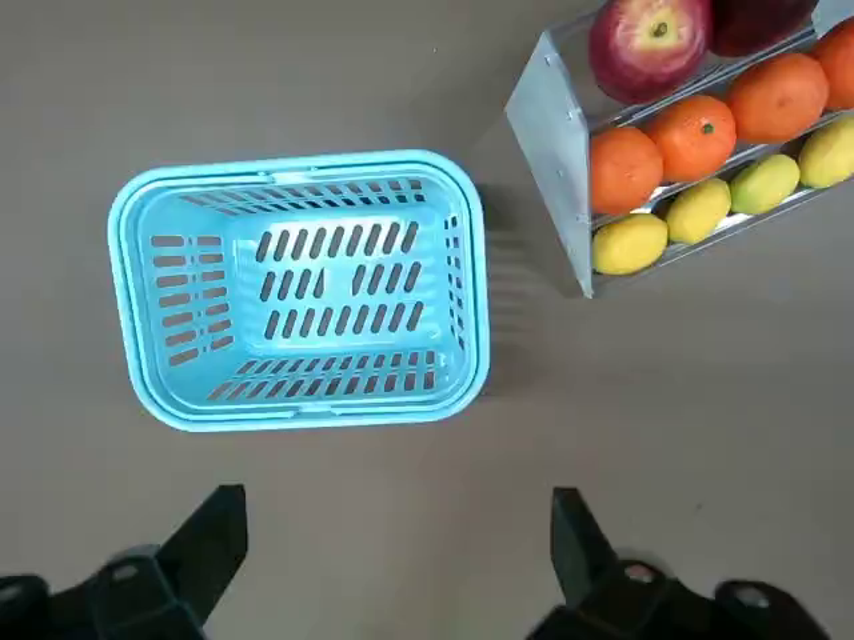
15 centimetres of clearance, enough for the blue basket? (Y/N)
N.
Which of the apple at [647, 43] and the blue basket is the camera farther from?
The blue basket.
